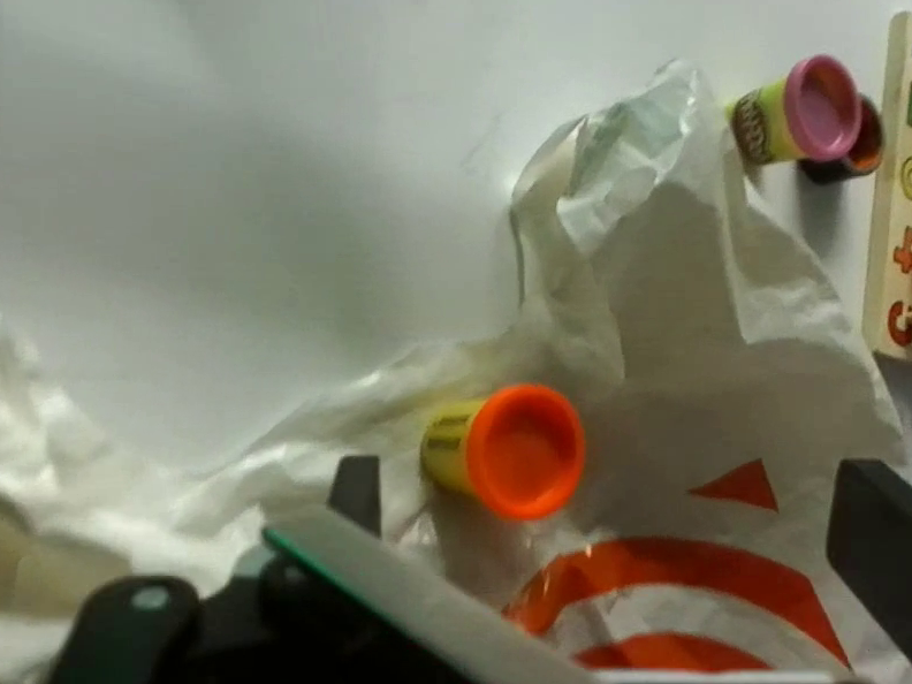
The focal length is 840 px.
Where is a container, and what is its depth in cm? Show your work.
Position in the image: (504, 451)
Endpoints: (439, 412), (580, 479)
Apparent size = √((580 − 439)² + (479 − 412)²) = 156 px
Real size ≈ 6.2 cm
Distance = focal length × real size / apparent size = 840 × 6.2 / 156 = 33.4 cm
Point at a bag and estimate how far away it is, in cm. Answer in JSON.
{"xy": [721, 377], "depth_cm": 37.1}
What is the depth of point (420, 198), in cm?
36.0
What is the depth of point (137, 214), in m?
0.303
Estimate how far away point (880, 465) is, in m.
0.155
